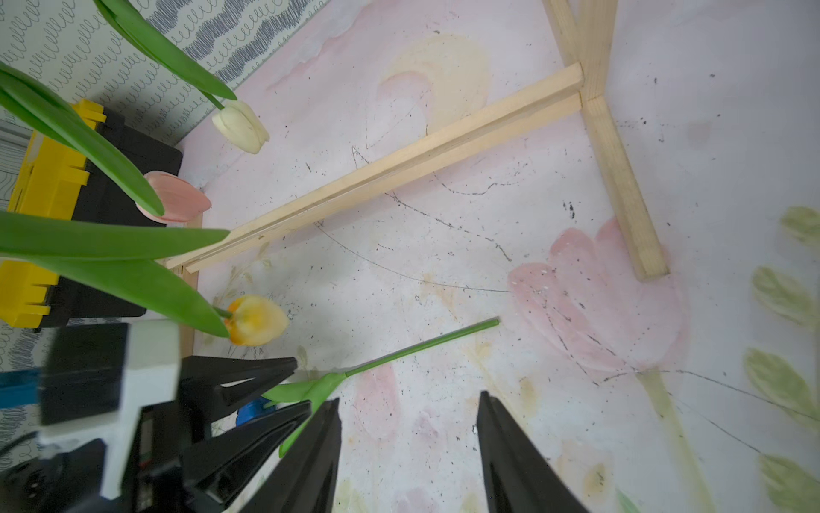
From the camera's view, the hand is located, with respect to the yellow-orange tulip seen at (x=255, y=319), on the right.
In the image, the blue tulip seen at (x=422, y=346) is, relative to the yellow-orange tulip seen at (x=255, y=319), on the right.
